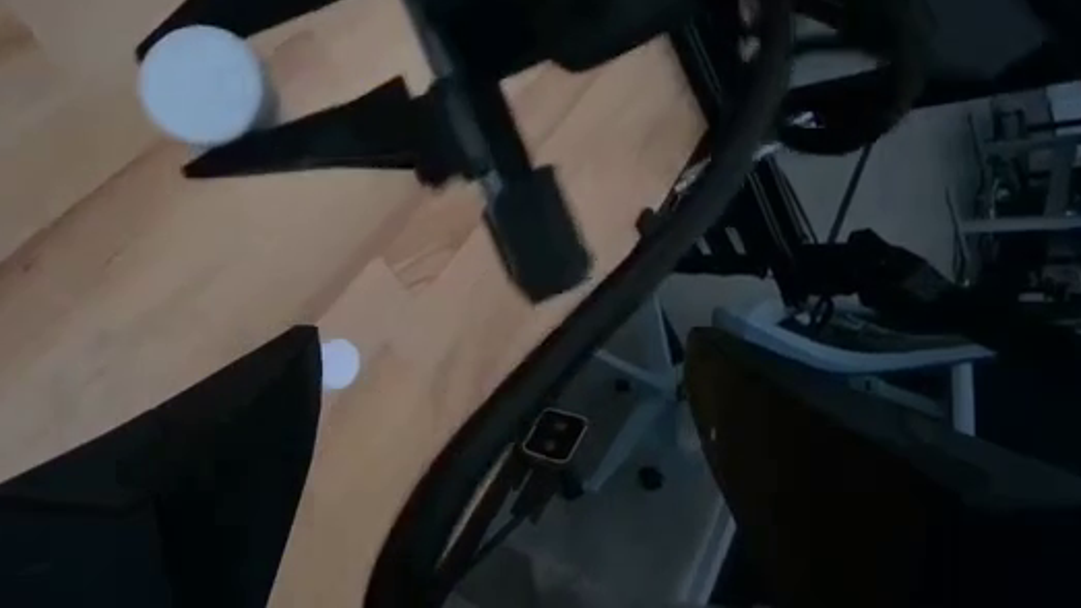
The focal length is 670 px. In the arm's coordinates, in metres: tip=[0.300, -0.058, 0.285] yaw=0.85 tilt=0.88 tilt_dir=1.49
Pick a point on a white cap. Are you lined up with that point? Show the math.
White cap: at (201, 71)
Going straight down, the gripper lands at: (50, 340)
Offset right in the image: about -0.010 m, after correcting for the viewing angle (in raw pixels, the point is right of the landing spot)
Offset up in the image: about 0.076 m
Image right, in the arm's axes = (cos(yaw), sin(yaw)) = (cos(0.85), sin(0.85)) = (0.660, 0.751)
Image up, in the arm's axes = (-sin(yaw), cos(yaw)) = (-0.751, 0.660)
Move = offset right * image right + offset up * image up = -0.010 * (0.660, 0.751) + 0.076 * (-0.751, 0.660) = (-0.064, 0.043) m
Target = tip + move = (0.300, -0.058) + (-0.064, 0.043) = (0.236, -0.015) m
Distance to move = sqrt((-0.064)^2 + 0.043^2) = 0.077 m
Lined up (within 0.02 m)? 0.077 >= 0.02, so no
